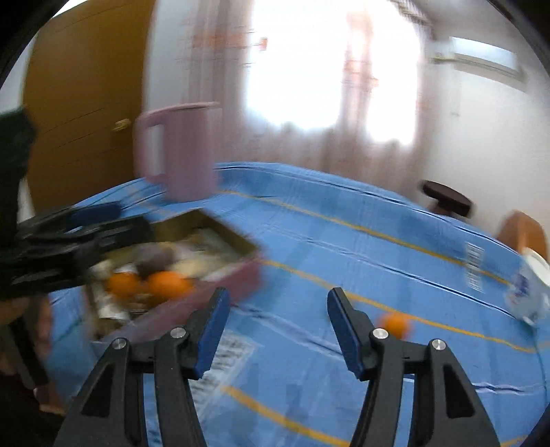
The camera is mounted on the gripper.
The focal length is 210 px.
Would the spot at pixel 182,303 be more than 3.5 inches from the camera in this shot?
Yes
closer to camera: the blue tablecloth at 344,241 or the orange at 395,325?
orange
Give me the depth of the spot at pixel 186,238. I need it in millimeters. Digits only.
305
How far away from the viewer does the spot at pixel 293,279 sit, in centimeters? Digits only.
25
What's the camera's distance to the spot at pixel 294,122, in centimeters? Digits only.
113
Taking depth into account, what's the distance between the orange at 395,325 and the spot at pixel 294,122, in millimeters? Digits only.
1231
